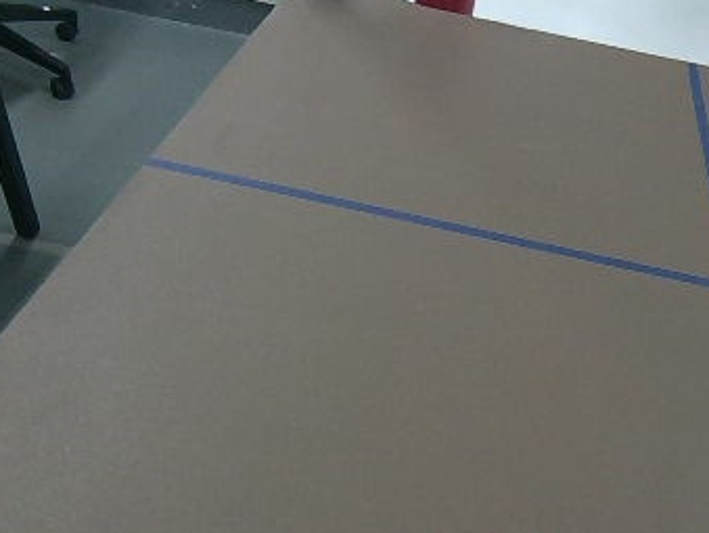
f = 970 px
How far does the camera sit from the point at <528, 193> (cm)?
about 69.3 cm
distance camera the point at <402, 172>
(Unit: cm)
about 69.4 cm
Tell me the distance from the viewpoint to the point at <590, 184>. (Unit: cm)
about 71.2 cm
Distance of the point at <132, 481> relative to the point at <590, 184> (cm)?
about 41.6 cm
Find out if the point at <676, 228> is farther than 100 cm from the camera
nope
